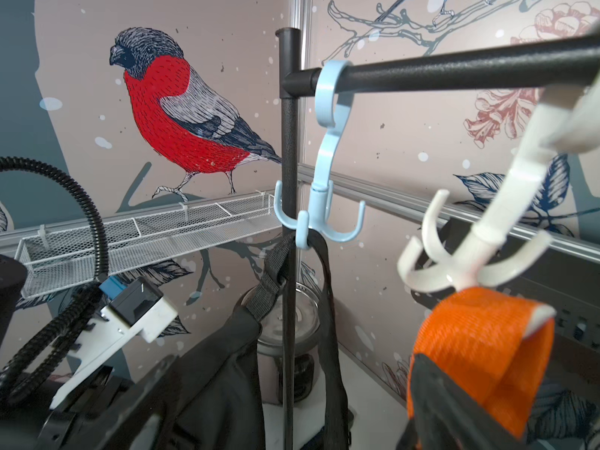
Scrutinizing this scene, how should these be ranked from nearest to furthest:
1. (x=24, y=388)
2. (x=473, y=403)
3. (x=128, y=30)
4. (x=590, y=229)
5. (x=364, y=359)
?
(x=473, y=403), (x=24, y=388), (x=590, y=229), (x=128, y=30), (x=364, y=359)

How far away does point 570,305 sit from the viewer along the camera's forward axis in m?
0.316

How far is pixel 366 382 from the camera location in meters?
0.602

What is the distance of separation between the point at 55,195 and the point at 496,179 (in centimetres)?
70.2

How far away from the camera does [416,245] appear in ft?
0.448

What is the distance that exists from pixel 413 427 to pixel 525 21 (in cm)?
46.9

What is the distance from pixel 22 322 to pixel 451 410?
0.635 meters

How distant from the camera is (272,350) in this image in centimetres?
45.6

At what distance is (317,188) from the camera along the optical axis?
211 mm

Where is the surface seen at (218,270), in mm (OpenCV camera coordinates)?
(-214, 109, 655)

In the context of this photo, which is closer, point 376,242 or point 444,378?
point 444,378

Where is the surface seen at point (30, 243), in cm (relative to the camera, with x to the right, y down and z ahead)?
(-40.2, 2.6, 36.6)

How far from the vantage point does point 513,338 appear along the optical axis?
11.2 cm

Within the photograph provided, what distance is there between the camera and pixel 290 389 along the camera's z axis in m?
0.355

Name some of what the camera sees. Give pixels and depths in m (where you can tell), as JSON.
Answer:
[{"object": "flat woven strap", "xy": [329, 296]}, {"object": "pale blue plastic hook", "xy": [321, 219], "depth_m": 0.214}]

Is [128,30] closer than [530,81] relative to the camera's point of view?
No

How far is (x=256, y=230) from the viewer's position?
0.566 m

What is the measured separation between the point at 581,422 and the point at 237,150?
736mm
